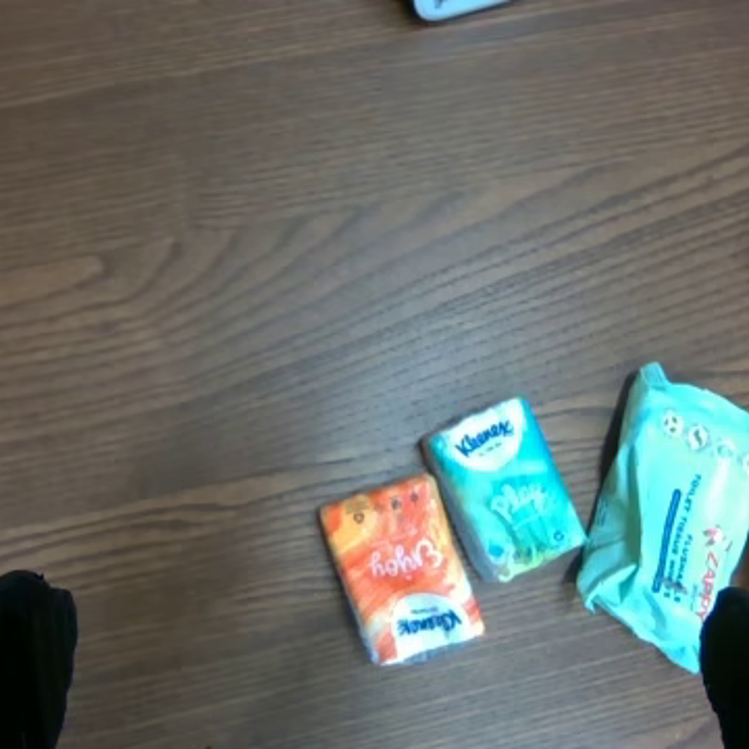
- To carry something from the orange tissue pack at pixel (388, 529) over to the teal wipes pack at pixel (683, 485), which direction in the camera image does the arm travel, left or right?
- Right.
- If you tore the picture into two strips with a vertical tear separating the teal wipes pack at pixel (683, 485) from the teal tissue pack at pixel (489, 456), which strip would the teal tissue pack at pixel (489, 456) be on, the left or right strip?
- Left.
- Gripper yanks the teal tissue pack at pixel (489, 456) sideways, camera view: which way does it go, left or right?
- Left.
